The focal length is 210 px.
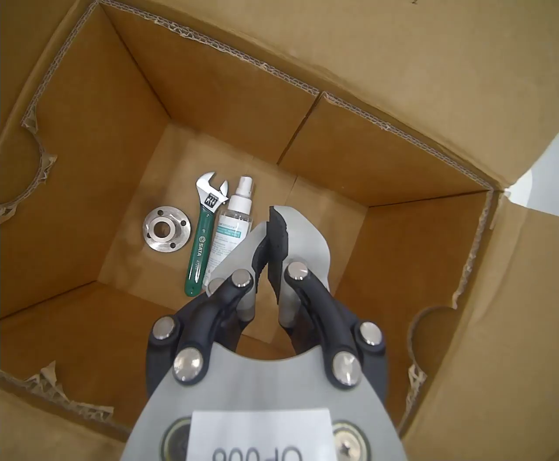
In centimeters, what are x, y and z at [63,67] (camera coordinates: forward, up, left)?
(11.3, 9.4, 12.5)

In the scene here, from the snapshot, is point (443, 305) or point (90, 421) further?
point (443, 305)

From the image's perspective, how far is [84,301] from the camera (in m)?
0.200

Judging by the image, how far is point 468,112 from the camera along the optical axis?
0.122 m

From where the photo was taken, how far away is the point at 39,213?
137 mm

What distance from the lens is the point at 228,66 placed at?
0.445 ft

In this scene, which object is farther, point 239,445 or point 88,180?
point 88,180

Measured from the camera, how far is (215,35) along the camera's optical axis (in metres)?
0.122

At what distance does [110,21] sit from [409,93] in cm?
20.3

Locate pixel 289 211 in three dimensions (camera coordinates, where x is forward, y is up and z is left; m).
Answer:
(0.113, 0.006, -0.009)

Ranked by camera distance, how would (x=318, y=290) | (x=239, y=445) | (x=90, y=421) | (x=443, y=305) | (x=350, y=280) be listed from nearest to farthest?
(x=239, y=445), (x=318, y=290), (x=90, y=421), (x=443, y=305), (x=350, y=280)

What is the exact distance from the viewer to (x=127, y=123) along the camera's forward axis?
194mm

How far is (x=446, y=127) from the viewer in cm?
12.6

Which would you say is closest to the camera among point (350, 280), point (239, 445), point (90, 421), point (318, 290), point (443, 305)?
point (239, 445)

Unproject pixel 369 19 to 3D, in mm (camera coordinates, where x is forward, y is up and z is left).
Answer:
(111, 118, -58)

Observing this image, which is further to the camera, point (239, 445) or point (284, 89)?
point (284, 89)

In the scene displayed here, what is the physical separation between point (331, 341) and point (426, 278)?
0.157 metres

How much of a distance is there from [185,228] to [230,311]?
0.647 feet

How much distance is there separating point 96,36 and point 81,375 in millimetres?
227

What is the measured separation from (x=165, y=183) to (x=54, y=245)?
0.416 feet

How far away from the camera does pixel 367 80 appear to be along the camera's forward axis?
0.399ft

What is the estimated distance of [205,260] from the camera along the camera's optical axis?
25.9 cm

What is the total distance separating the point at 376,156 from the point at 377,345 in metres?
0.147
